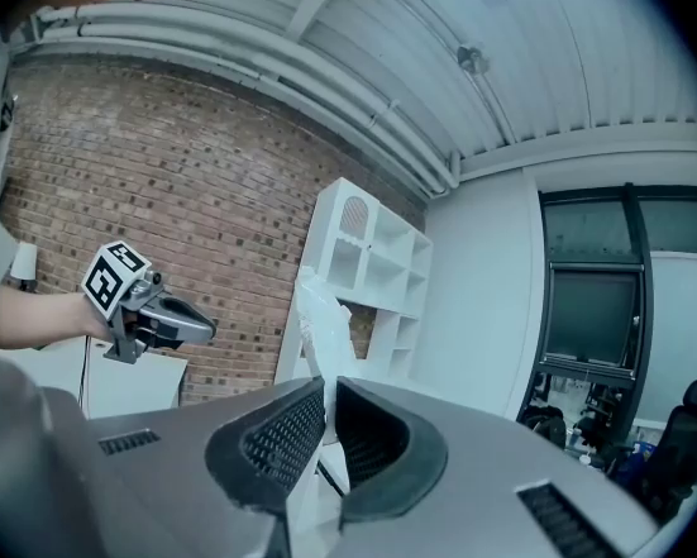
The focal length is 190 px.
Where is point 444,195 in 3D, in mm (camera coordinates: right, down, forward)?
(974, -844, 1762)

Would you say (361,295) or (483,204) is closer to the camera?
(361,295)

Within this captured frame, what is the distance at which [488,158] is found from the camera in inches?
56.53

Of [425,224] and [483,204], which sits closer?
[483,204]

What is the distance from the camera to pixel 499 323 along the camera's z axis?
125.2 cm

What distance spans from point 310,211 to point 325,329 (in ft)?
4.035

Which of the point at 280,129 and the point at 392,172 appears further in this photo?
the point at 392,172

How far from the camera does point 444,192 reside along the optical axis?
1740mm

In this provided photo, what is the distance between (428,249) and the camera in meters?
1.583

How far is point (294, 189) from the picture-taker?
1.152 metres

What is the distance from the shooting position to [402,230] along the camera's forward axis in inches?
57.03

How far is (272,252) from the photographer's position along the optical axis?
3.566ft

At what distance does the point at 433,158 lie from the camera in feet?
4.490

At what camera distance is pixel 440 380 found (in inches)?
57.37

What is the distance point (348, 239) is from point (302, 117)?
41.50 inches

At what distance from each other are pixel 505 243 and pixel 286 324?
1.776m

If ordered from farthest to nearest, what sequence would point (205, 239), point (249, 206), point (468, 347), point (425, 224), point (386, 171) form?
point (425, 224)
point (386, 171)
point (468, 347)
point (249, 206)
point (205, 239)

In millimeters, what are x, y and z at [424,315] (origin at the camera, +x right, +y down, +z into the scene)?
(734, 349, 1768)

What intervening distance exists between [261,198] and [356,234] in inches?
23.95

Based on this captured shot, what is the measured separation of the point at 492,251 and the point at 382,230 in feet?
3.140

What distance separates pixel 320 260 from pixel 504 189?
69.97 inches

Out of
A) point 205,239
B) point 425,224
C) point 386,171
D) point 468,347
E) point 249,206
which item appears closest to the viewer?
point 205,239

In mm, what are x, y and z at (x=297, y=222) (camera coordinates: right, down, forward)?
(-321, -368, 1177)
